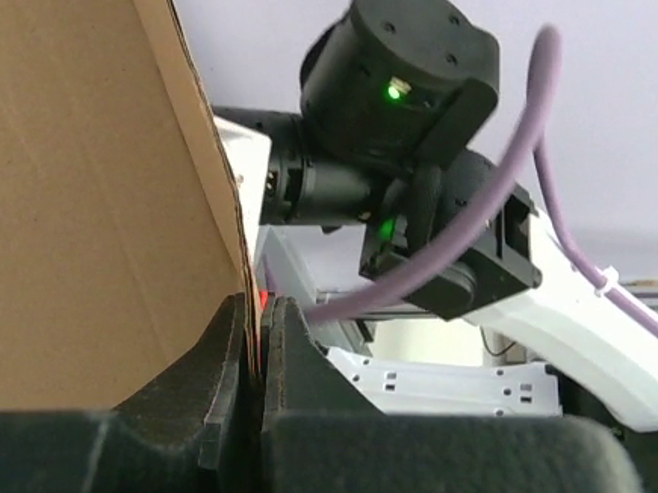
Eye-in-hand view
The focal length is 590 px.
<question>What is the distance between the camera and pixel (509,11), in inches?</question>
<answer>21.4 inches.</answer>
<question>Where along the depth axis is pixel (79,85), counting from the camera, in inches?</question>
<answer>5.7 inches.</answer>
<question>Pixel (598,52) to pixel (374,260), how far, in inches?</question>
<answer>15.8 inches.</answer>
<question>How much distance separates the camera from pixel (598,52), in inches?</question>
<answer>22.1 inches.</answer>
